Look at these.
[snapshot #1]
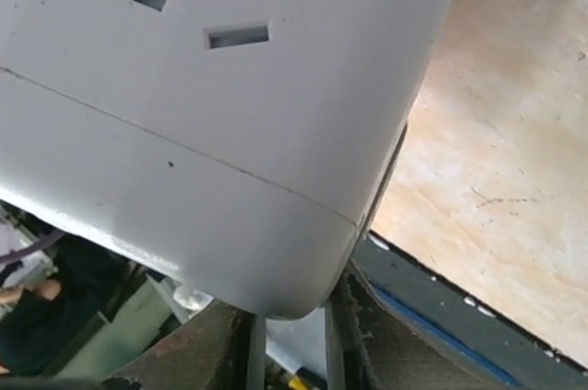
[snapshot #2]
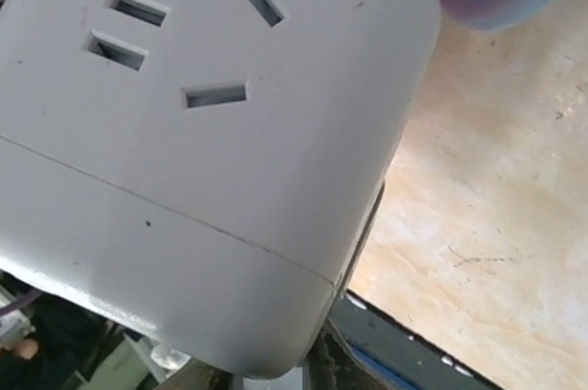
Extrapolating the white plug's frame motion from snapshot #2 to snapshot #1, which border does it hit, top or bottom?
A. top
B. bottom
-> A. top
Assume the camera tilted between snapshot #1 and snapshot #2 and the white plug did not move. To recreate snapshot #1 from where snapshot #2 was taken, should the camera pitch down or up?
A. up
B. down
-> B. down
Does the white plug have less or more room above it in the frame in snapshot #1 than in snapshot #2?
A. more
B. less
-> B. less
